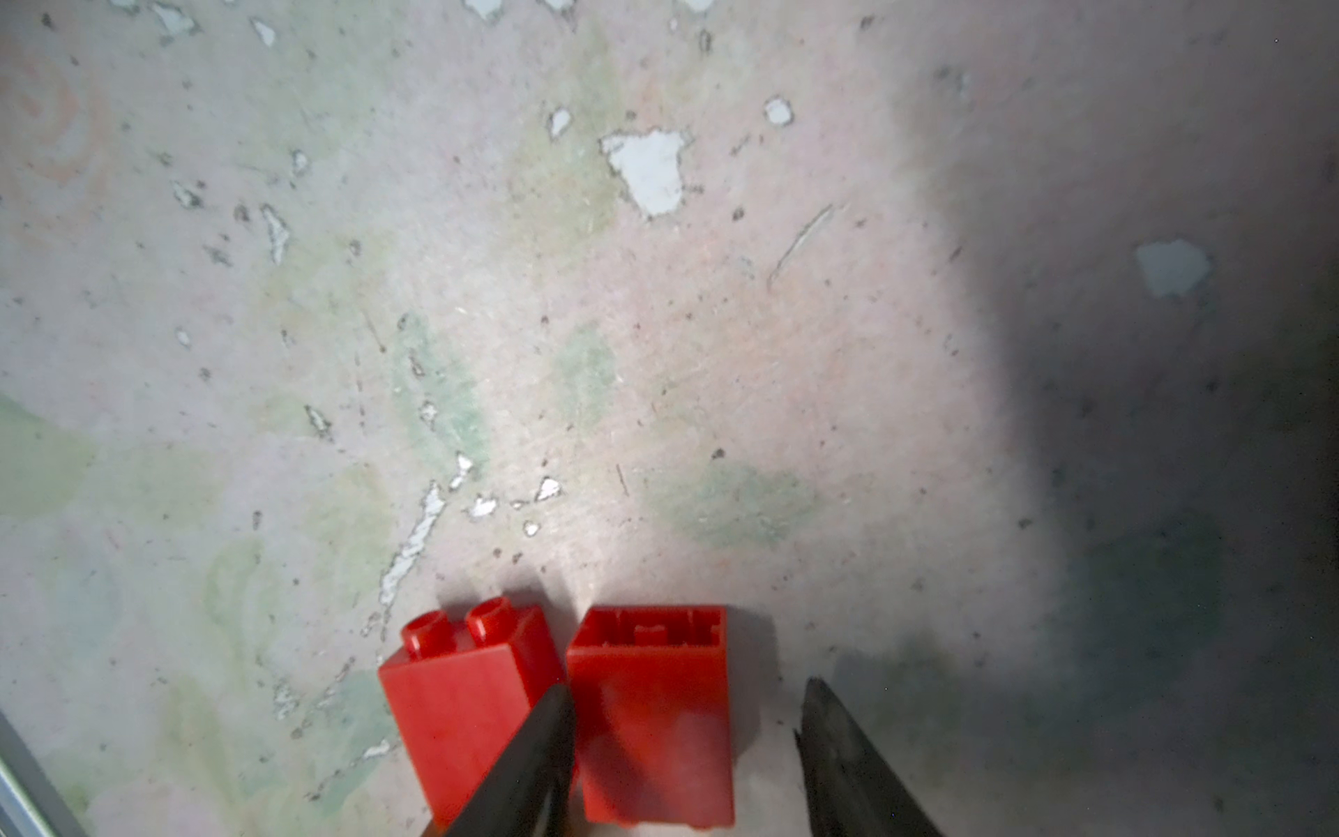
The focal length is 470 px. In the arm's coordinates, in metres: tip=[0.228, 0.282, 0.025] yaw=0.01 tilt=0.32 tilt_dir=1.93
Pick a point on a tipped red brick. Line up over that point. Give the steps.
Tipped red brick: at (653, 716)
Going straight down, the gripper lands at: (675, 706)
Offset right in the image ~ -0.004 m
Offset up in the image ~ 0.000 m
Image right, in the arm's axes = (cos(yaw), sin(yaw)) = (cos(0.01), sin(0.01)) = (1.000, 0.010)
Image up, in the arm's axes = (-sin(yaw), cos(yaw)) = (-0.010, 1.000)
Move = offset right * image right + offset up * image up = -0.004 * (1.000, 0.010) + 0.000 * (-0.010, 1.000) = (-0.004, 0.000) m
Goal = tip + move = (0.228, 0.282) + (-0.004, 0.000) = (0.224, 0.282) m
Length of the move = sqrt((-0.004)**2 + 0.000**2) = 0.004 m
Already lined up (within 0.02 m)? 0.004 < 0.02, so yes
